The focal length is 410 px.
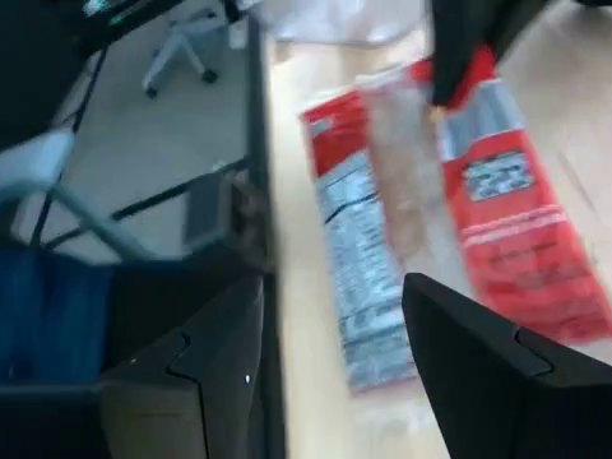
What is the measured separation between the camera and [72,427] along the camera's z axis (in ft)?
0.112

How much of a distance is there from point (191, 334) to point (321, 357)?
0.429 ft

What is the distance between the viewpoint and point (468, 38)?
0.186 meters

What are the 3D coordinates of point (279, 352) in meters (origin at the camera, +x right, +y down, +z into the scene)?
(-0.013, 0.061, 0.204)

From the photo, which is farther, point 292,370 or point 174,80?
point 174,80

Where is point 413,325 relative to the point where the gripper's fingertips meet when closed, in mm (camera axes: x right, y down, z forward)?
(17, 5, -7)

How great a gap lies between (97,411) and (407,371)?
0.151m

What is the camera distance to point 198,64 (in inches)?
81.70

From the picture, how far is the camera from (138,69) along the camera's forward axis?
2453 mm

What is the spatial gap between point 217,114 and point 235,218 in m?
1.716

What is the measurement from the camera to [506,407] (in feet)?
0.211

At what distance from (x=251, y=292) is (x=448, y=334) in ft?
0.139

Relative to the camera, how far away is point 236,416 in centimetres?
7.8

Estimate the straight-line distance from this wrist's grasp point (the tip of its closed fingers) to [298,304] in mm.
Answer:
107

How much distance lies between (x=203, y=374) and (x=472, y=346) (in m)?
0.047

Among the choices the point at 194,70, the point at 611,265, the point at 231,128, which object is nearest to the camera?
the point at 611,265

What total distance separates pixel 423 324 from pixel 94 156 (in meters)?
2.345

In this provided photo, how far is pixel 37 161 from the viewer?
1.839ft

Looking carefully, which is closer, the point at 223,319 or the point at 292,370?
the point at 223,319

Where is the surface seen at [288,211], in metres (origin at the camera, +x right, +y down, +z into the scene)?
(-0.010, -0.011, 0.251)

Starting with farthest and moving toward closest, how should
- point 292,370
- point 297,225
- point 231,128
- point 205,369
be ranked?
point 231,128, point 297,225, point 292,370, point 205,369

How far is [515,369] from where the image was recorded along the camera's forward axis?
0.204 feet

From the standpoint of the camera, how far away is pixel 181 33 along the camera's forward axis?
2142 mm

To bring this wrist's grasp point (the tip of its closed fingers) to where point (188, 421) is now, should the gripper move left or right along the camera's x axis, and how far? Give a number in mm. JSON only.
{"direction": "left", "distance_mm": 25}

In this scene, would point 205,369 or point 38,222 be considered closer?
point 205,369

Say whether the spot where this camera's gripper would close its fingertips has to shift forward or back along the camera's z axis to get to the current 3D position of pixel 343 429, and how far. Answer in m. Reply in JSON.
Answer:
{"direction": "forward", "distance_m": 0.063}

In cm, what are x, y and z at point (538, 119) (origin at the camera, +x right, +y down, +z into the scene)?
(11.7, -5.5, 20.8)
